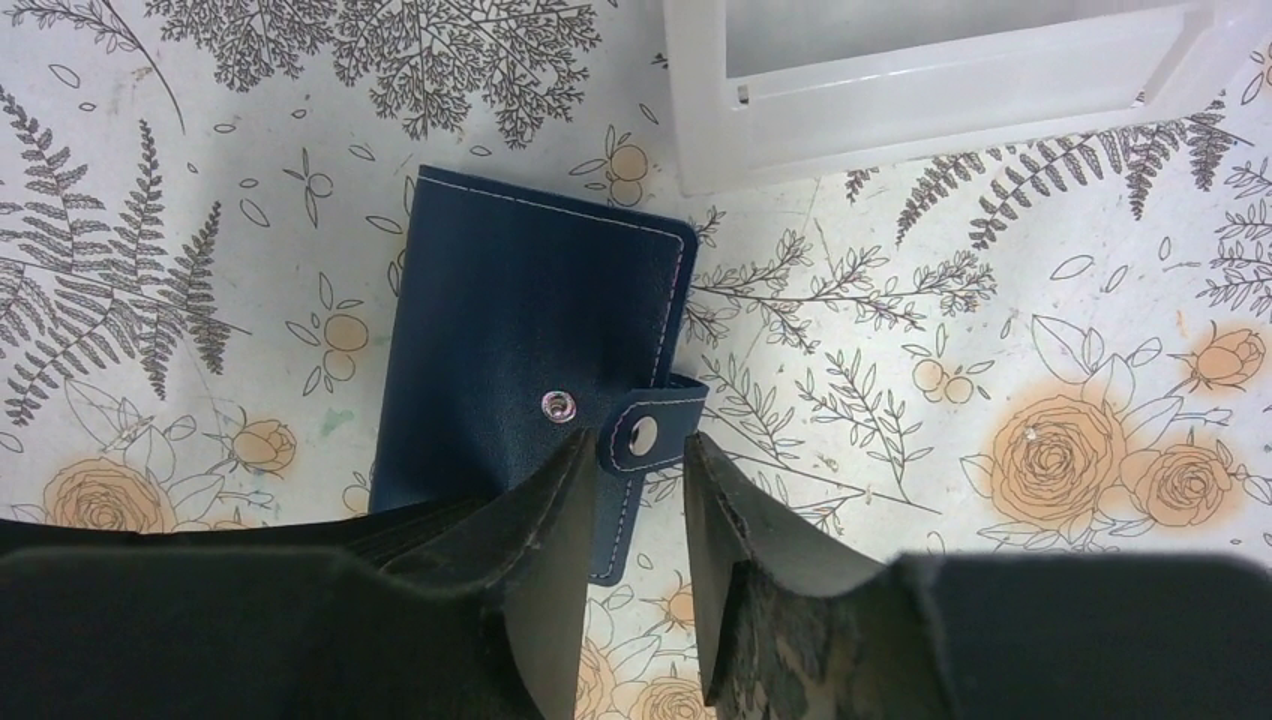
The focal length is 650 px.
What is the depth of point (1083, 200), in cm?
17.9
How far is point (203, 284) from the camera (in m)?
0.184
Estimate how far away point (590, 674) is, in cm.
20.6
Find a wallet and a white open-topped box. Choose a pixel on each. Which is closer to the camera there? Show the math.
Wallet: pixel (545, 276), depth ≈ 16.0 cm
White open-topped box: pixel (828, 86), depth ≈ 13.1 cm
Comparison: 13.1 < 16.0
Closer to the camera: white open-topped box
